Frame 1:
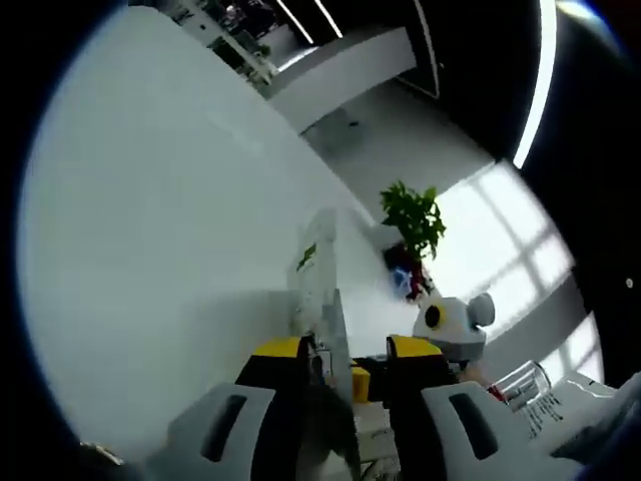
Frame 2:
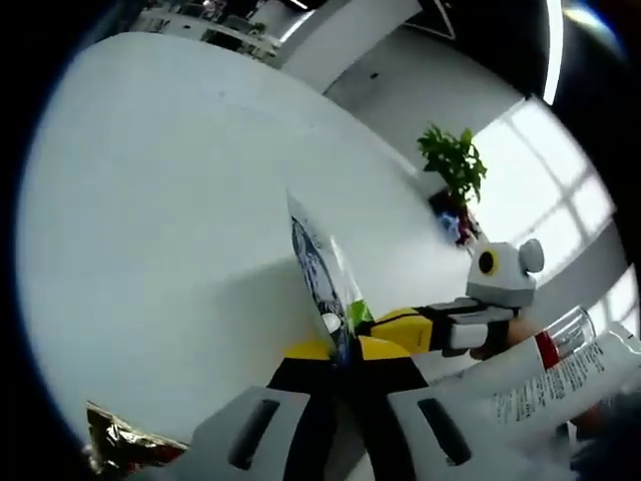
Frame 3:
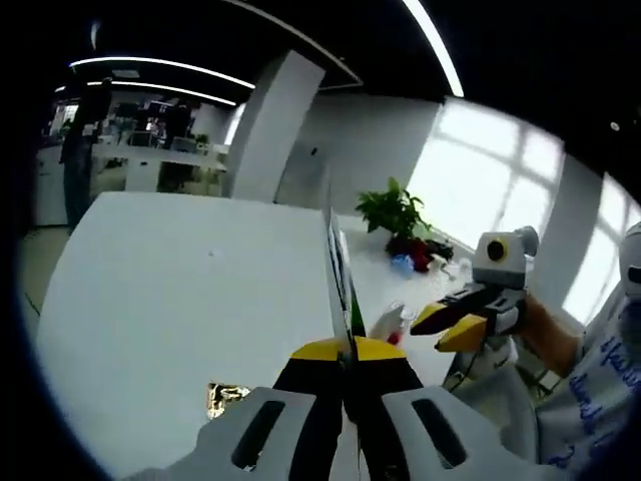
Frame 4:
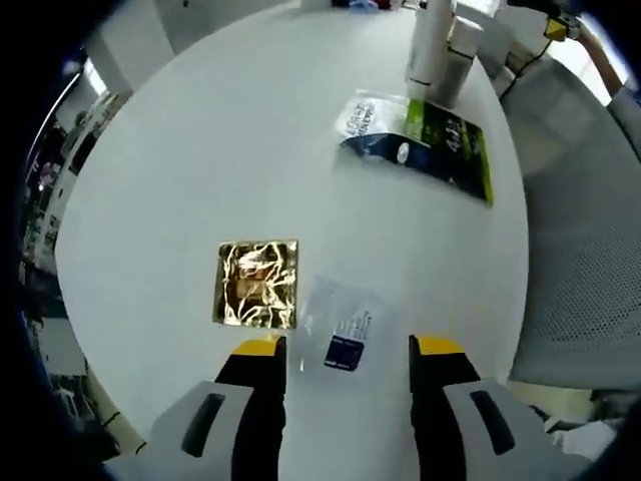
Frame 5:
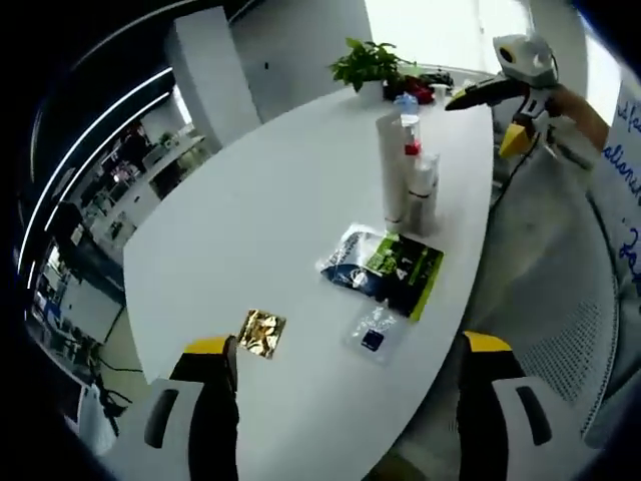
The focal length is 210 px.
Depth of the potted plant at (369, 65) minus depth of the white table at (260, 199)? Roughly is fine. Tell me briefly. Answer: 0.2 m farther.
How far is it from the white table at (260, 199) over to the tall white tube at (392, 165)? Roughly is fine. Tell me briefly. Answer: 0.4 m or so.
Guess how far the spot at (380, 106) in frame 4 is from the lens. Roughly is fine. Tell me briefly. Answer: Maybe 0.2 m.
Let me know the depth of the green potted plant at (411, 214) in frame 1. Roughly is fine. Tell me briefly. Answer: Approximately 0.9 m.
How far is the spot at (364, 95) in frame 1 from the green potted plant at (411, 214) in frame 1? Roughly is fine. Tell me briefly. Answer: Roughly 3.1 m.
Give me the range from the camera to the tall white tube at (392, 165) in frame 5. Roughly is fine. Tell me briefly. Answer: 0.2 m from the camera.
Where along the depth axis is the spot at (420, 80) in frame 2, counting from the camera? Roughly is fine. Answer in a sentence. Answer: It's roughly 1.9 m from the lens.
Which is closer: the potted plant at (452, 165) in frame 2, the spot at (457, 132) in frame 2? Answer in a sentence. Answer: That's the potted plant at (452, 165) in frame 2.
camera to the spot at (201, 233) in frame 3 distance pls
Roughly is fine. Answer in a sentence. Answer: The camera is 0.6 m from the spot at (201, 233) in frame 3.
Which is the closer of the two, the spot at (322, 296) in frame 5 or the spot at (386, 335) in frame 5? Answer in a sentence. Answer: The spot at (386, 335) in frame 5 sits closer.
